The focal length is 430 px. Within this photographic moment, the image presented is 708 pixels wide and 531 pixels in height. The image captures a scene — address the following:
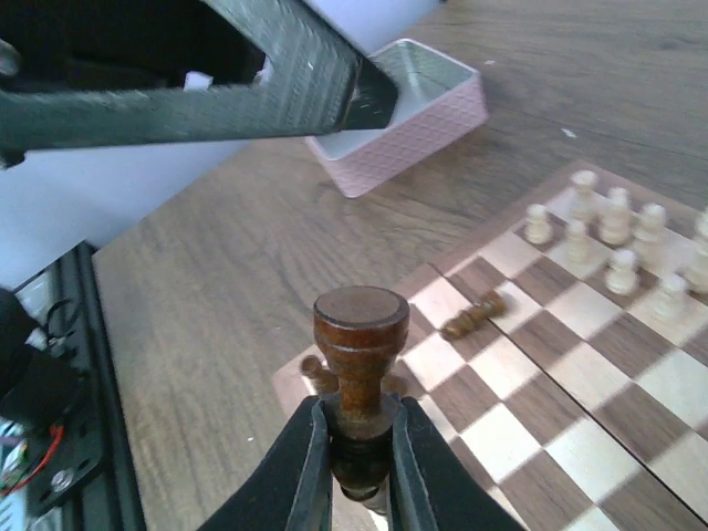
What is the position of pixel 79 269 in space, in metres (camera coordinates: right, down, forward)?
(-0.369, 0.005, 0.579)

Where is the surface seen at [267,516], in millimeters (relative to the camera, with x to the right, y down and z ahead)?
(-10, 30, 52)

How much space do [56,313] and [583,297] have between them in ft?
1.84

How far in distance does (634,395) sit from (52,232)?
704 mm

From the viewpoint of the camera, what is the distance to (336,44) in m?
0.08

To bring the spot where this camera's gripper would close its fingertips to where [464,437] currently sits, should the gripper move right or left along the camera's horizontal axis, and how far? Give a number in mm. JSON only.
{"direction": "right", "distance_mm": 59}

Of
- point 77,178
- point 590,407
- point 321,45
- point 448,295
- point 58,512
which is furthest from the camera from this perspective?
point 77,178

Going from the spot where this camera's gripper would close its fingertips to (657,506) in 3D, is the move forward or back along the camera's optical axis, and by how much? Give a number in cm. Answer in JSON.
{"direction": "forward", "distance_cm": 8.8}

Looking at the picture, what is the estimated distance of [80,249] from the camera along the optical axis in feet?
2.03

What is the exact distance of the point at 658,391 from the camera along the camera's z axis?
211mm

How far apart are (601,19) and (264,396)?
1.772 ft

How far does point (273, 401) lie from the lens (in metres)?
0.33

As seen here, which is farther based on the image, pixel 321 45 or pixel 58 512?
pixel 58 512

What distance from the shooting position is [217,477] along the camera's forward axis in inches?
11.92

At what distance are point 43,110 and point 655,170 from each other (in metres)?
0.38

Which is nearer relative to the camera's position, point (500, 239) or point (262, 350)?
point (500, 239)

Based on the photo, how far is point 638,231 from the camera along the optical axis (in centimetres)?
24.1

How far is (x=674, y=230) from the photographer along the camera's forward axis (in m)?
0.26

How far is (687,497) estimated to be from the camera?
0.18 meters

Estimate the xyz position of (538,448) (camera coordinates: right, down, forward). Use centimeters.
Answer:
(9.4, 9.2, 21.5)

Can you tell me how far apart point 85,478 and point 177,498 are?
3.51 inches

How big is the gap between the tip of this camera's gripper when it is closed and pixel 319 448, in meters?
0.03

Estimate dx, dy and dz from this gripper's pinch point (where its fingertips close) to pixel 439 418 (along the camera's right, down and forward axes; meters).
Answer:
(0.048, 0.053, 0.149)

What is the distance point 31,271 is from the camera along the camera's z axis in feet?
2.04

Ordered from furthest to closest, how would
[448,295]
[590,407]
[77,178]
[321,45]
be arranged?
[77,178] > [448,295] > [590,407] > [321,45]

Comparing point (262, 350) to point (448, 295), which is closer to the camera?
point (448, 295)

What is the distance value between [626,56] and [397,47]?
0.25m
